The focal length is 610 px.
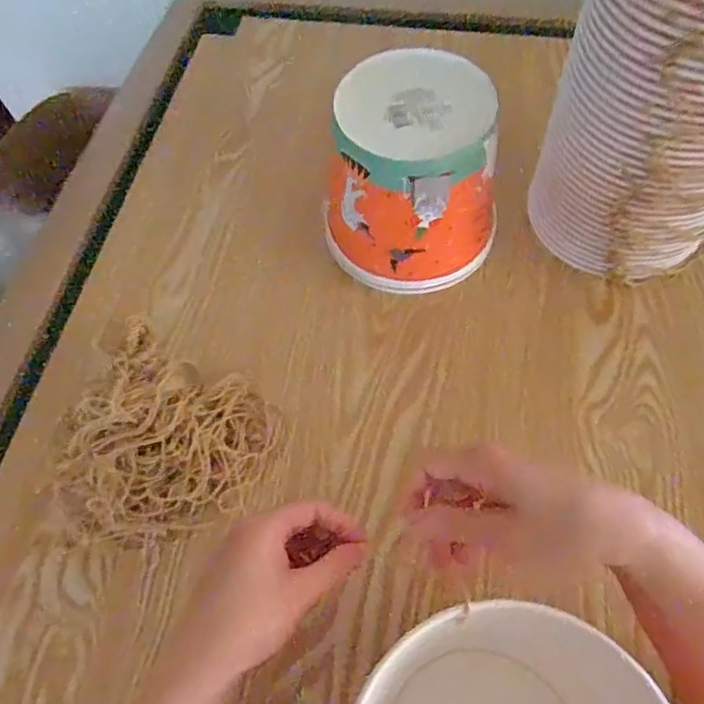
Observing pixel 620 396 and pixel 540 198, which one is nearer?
pixel 620 396

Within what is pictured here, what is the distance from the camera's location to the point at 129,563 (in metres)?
0.451

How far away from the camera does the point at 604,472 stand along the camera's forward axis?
0.470m

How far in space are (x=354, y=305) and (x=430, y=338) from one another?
76 mm

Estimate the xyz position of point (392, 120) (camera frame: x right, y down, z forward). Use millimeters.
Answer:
(31, -180, 465)

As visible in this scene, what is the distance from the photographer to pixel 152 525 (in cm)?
45.0

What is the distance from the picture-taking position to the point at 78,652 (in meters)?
0.433

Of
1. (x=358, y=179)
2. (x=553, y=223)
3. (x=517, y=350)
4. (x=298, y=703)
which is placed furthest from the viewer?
(x=553, y=223)

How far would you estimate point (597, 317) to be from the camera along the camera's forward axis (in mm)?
533

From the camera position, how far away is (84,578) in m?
0.451

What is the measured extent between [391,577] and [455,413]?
0.451ft

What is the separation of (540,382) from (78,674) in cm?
40.6

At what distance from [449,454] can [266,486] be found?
0.146m

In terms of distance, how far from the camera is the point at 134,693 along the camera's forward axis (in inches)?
16.50

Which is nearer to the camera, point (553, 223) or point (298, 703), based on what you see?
point (298, 703)

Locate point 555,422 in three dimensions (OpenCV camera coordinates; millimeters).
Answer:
(165, 57, 492)

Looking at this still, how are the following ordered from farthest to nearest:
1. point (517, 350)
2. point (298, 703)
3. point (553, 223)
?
point (553, 223)
point (517, 350)
point (298, 703)

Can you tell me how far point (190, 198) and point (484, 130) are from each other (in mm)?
308

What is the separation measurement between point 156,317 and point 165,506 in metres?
0.176

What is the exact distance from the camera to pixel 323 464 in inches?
19.07

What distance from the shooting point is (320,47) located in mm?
715

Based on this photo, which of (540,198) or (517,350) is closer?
(517,350)

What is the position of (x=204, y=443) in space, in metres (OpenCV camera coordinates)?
(-0.112, 0.070, 0.466)
